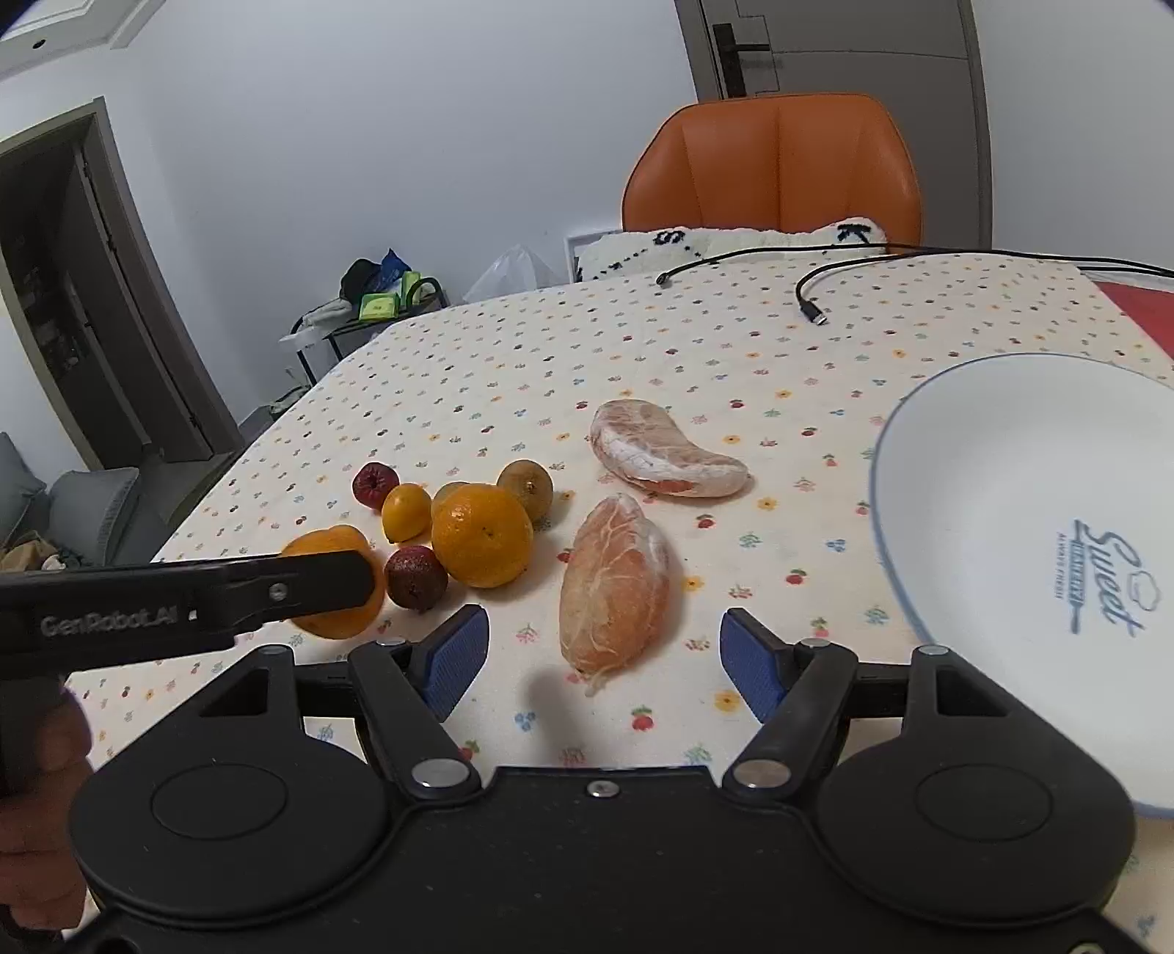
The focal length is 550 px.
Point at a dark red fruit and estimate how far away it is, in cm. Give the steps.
Position in the image: (415, 577)
Endpoints: (395, 552), (434, 607)
Apparent size = √((434 − 395)² + (607 − 552)²) = 67 px
Real size ≈ 2.6 cm
Distance = focal length × real size ÷ apparent size = 550 × 2.6 ÷ 67 = 21.3 cm
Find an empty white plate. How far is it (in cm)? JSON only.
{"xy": [975, 470], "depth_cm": 17.7}
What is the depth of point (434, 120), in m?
1.437
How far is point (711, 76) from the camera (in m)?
1.214
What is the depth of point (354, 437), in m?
0.353
